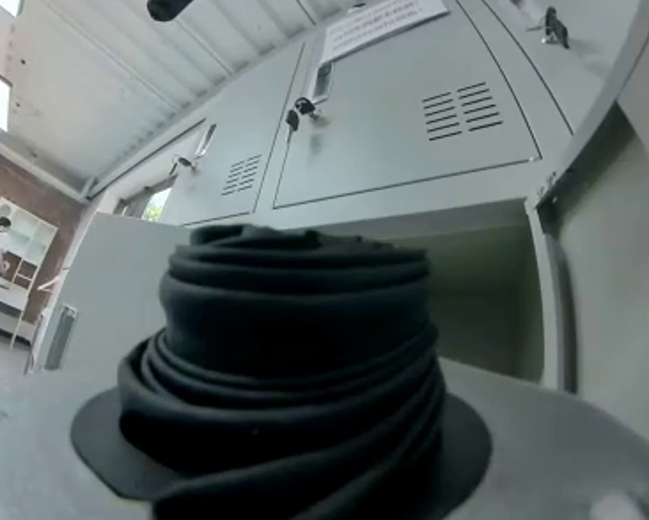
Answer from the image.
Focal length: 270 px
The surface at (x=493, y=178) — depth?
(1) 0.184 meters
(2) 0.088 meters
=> (1) 0.184 meters
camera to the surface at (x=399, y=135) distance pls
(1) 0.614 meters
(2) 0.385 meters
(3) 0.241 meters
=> (3) 0.241 meters
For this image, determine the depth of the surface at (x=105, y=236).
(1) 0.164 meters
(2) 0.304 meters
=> (2) 0.304 meters
